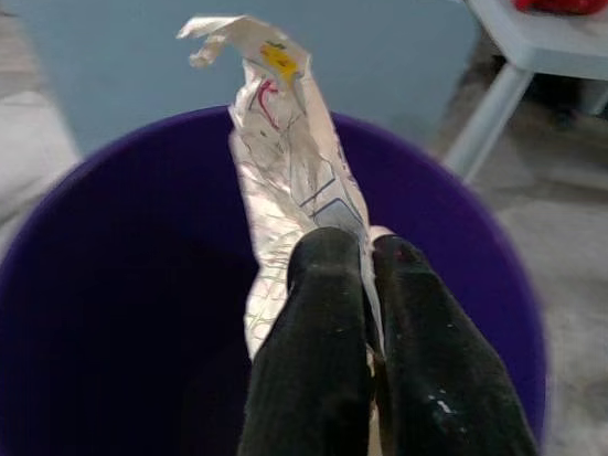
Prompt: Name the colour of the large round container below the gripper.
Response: Dark purple

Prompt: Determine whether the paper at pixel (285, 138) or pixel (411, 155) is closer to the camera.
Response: The paper at pixel (285, 138).

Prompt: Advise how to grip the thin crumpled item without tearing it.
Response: Pinch gently, avoid pulling

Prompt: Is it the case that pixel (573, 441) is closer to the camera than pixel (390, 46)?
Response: No.

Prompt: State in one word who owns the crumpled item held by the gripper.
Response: Unknown

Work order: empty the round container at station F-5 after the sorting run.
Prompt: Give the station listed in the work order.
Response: The station listed is F-5.

